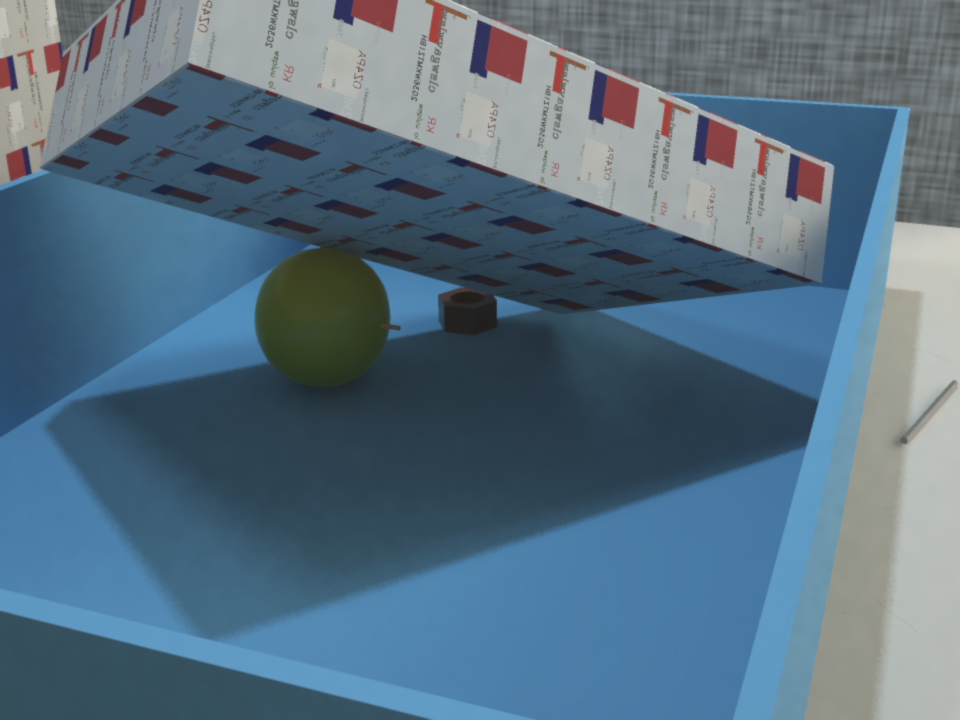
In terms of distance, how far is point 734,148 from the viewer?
1.724 ft

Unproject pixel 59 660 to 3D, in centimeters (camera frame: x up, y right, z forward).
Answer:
(-6.4, -9.0, 25.5)

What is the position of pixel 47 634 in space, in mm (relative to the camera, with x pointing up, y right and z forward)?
(-58, -92, 253)

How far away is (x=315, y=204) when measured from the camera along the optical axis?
1.784 feet

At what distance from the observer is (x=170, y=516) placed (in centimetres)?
51.6

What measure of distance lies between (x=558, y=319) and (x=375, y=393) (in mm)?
146

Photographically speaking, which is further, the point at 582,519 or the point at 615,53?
the point at 615,53

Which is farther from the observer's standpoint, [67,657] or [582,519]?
[582,519]

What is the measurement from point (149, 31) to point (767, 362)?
1.243 feet

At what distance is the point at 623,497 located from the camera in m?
0.528

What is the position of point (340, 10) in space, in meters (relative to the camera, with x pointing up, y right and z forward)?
(0.123, -0.049, 0.421)

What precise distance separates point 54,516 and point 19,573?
4.4 centimetres

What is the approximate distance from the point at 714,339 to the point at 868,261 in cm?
23.5

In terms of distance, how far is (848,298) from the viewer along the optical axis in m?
0.423

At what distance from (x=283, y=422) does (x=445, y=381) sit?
3.67 inches

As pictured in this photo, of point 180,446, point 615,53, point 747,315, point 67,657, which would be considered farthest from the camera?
point 615,53

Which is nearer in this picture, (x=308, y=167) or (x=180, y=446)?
(x=308, y=167)

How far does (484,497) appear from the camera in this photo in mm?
529

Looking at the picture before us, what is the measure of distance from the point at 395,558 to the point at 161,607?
93 mm

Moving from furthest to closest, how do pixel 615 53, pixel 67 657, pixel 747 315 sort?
pixel 615 53
pixel 747 315
pixel 67 657

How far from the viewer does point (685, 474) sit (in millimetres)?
547

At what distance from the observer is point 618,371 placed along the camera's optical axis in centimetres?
65.2

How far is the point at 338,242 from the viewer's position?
614 millimetres
